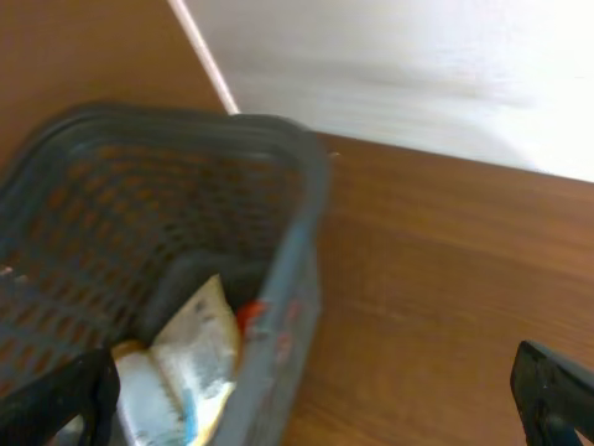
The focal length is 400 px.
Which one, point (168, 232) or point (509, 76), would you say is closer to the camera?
point (509, 76)

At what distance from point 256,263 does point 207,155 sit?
0.700 feet

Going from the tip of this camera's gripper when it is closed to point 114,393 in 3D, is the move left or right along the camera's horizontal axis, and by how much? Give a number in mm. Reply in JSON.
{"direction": "left", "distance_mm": 48}

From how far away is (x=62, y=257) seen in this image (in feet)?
1.436

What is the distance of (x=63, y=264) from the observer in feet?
1.446

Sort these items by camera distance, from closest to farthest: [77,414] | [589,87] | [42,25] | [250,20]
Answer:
[77,414] → [589,87] → [42,25] → [250,20]

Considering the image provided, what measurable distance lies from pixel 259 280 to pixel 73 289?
0.217 m

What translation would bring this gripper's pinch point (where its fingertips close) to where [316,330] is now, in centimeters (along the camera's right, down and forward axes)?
(2.2, 10.6, 43.2)

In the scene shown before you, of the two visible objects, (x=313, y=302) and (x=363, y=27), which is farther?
(x=363, y=27)

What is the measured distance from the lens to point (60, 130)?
39.2 cm

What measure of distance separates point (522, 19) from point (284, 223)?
33.8cm

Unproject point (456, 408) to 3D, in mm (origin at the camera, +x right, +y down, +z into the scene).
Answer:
(181, 211, 446)

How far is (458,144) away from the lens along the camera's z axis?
0.599 metres

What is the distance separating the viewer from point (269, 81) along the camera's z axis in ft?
2.171

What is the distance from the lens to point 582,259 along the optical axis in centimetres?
49.7

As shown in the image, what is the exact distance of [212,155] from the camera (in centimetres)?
38.4

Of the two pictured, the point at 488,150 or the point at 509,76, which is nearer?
the point at 509,76

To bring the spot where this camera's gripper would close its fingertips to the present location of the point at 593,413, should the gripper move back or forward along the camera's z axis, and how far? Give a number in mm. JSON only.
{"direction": "back", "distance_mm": 29}

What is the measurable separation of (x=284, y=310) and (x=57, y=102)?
43.9 cm

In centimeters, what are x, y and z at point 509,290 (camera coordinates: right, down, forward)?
(27.2, 8.6, 49.9)

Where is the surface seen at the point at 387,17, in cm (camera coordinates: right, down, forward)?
(11.0, -24.7, 47.7)

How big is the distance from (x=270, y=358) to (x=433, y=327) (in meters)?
0.320

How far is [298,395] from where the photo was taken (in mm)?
492

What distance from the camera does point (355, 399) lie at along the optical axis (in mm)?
475

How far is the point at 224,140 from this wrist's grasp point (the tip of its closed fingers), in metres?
0.290

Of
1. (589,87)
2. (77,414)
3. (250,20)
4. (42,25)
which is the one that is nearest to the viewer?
(77,414)

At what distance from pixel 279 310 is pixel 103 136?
0.906 feet
